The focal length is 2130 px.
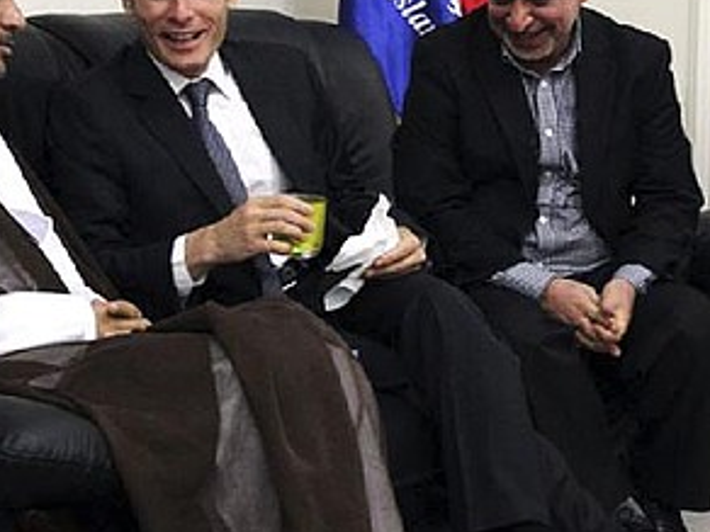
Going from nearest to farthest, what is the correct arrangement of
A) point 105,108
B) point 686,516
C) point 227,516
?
point 227,516 → point 105,108 → point 686,516

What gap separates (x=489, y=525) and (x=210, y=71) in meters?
0.90

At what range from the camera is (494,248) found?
3.90m

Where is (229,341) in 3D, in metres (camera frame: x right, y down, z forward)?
(-0.17, 0.10, 2.98)

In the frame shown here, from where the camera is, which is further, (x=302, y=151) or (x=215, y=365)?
(x=302, y=151)

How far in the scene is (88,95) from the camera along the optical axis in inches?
138

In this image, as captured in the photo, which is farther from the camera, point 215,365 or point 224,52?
point 224,52

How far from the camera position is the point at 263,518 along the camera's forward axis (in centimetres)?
289

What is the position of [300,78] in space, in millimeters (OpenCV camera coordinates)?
(-96, -329, 3753)

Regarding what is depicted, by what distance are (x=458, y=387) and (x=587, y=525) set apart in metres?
0.32

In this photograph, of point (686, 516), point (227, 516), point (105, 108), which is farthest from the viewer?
point (686, 516)

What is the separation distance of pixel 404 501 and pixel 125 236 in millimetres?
630

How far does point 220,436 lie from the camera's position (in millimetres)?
2871

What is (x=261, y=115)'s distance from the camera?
12.0 feet

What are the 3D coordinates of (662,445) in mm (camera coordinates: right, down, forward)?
(550, 323, 3799)

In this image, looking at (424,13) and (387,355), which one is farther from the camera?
(424,13)

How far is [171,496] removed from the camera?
278 centimetres

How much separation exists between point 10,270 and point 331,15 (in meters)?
2.27

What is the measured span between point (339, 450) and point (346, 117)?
1236mm

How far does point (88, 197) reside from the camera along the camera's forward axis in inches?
136

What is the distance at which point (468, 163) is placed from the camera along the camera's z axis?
3990 millimetres

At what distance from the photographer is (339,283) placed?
3644 millimetres

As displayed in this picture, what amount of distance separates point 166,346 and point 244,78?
2.65ft
